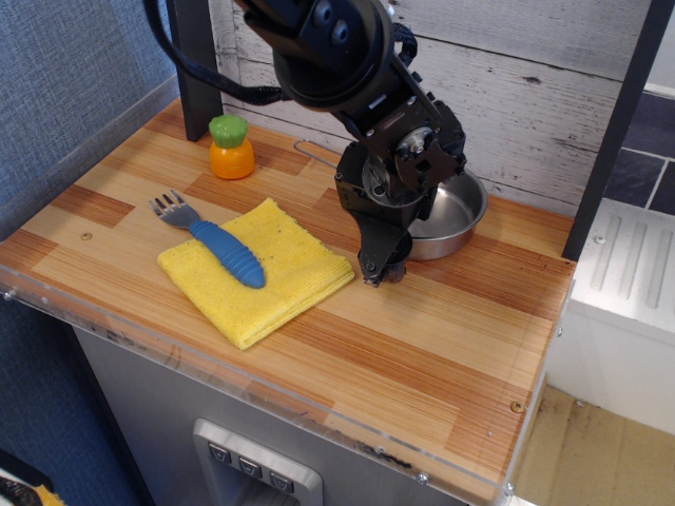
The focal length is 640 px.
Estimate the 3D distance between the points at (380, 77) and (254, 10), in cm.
5.1
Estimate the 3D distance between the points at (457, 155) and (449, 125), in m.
0.017
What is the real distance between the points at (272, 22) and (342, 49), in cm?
2.7
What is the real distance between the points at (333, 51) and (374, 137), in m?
0.066
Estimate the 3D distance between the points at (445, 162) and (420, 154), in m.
0.041
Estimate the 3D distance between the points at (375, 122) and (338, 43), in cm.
6.3
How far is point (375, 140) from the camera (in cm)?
28.5
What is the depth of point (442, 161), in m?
0.339
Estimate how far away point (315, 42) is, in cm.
21.3
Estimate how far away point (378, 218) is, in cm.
41.3
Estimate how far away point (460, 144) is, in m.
0.351
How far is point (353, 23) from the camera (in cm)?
22.5
